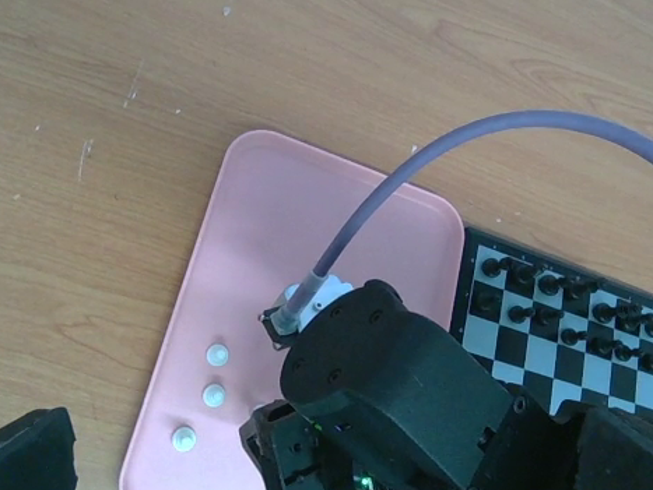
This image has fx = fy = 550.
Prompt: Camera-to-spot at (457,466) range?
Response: Around 17.6 centimeters.

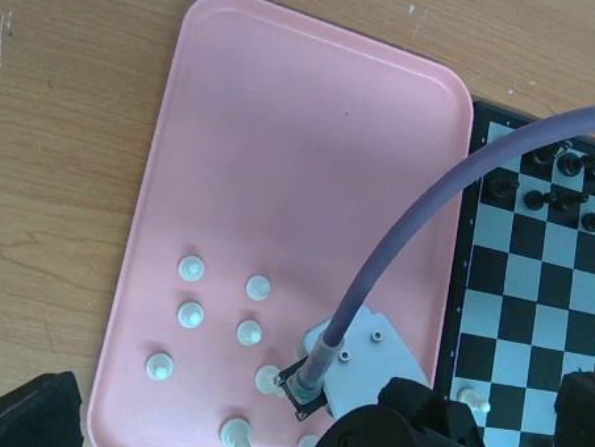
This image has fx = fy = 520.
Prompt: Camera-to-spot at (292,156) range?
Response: Around 35.1 centimeters.

